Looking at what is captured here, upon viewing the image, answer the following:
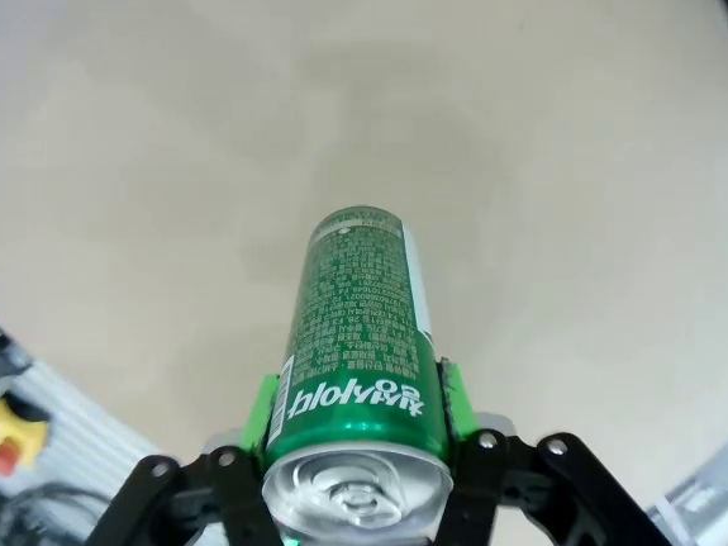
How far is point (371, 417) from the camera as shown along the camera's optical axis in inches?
3.95

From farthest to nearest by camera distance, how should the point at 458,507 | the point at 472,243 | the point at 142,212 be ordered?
the point at 472,243, the point at 142,212, the point at 458,507

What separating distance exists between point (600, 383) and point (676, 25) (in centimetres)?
31.1

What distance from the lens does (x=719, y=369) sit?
15.97 inches

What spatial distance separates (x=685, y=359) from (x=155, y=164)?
50.0 centimetres

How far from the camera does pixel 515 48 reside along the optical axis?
0.804 ft

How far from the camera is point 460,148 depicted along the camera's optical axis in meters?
0.27

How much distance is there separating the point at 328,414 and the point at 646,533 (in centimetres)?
7.6

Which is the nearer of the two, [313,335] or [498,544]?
[313,335]

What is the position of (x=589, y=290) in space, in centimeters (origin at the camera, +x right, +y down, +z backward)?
(17.5, 1.4, -32.6)

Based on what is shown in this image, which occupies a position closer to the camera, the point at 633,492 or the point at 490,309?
the point at 490,309

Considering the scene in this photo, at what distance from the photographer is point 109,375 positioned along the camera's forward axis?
1.016 ft

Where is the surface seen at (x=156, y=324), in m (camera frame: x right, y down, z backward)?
(-0.145, 0.036, -0.296)

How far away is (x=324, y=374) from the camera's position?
113 mm

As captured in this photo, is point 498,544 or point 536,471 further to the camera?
point 498,544

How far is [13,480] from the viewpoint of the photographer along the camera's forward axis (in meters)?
0.53

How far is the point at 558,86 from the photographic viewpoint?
0.26 metres

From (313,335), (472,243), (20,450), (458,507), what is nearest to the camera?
(458,507)

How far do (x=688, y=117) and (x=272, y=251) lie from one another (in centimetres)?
32.3

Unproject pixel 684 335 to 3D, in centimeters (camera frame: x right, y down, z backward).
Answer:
(31.3, 6.1, -36.7)

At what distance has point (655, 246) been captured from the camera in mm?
318

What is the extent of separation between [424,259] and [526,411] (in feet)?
0.60

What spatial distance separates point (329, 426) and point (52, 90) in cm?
26.7
